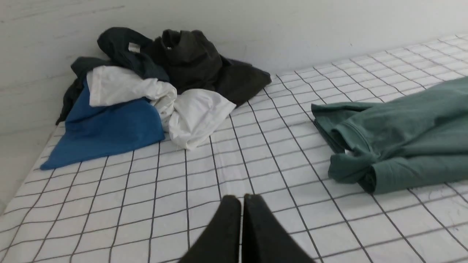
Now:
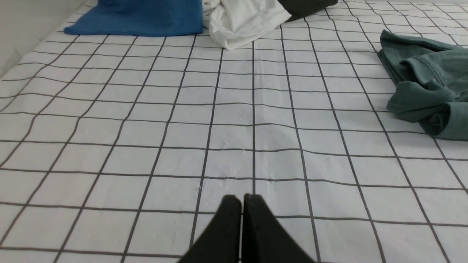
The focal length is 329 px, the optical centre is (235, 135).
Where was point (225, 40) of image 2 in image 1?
[185, 143]
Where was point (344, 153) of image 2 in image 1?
[304, 229]
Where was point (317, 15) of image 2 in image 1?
[258, 96]
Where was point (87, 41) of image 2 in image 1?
[63, 173]
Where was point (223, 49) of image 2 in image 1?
[186, 150]
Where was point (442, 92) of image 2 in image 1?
[365, 157]
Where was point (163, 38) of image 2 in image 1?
[132, 152]
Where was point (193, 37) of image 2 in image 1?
[158, 144]
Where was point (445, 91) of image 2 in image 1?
[367, 155]
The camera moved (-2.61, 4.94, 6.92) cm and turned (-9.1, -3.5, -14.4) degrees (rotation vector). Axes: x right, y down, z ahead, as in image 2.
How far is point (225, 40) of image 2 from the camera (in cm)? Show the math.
In image 1: (185, 143)
Lens distortion: small
With the camera's turn undone = (185, 143) rotated by (9.1, 3.5, 14.4) degrees = (211, 81)
Disparity in y = 81 − 40 = 41 px
Pixels from centre = 81 − 135 = -54 px
Depth = (focal length × move down − pixels from centre × move ahead) ÷ disparity = (329 × 4.94 − (-54) × 6.92) ÷ 41 = (1625.26 − (-373.68)) ÷ 41 = 1998.94 ÷ 41 = 48.8 cm
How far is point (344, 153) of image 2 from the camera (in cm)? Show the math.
In image 1: (304, 229)
Lens distortion: small
With the camera's turn undone = (304, 229) rotated by (9.1, 3.5, 14.4) degrees = (304, 192)
Disparity in x = 304 − 344 = -40 px
Pixels from centre = 304 − 235 = 69 px
Depth = (focal length × move right − pixels from centre × move ahead) ÷ disparity = (329 × (-2.61) − 69 × 6.92) ÷ (-40) = (-858.69 − 477.48) ÷ (-40) = -1336.17 ÷ (-40) = 33.4 cm
